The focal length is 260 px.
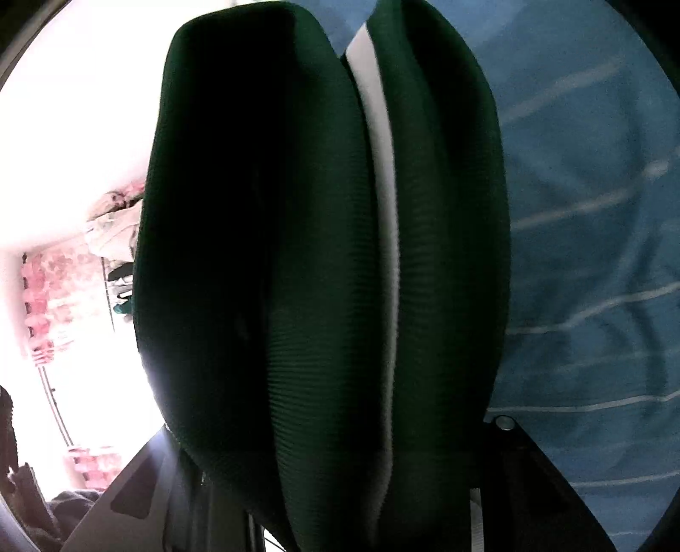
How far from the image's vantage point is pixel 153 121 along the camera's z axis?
2.757 ft
